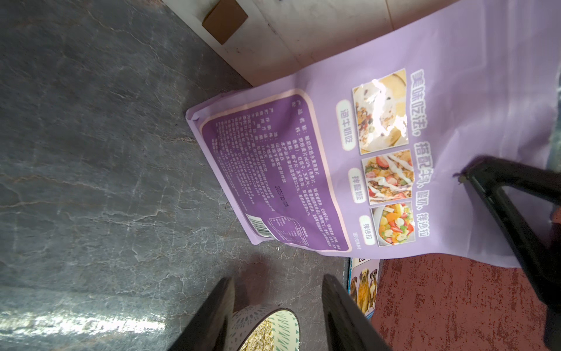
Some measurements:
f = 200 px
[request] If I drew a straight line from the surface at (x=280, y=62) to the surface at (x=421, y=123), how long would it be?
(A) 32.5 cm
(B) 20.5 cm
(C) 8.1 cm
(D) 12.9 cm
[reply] D
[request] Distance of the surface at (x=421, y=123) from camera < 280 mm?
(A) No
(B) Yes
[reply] B
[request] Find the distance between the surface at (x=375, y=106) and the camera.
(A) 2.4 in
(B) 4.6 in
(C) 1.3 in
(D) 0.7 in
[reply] B
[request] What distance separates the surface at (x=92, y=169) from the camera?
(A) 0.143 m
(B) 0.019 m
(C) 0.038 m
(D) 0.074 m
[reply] A
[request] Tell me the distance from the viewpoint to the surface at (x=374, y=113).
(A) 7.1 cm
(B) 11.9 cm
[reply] B
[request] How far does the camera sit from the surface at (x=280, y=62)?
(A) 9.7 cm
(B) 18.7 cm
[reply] B
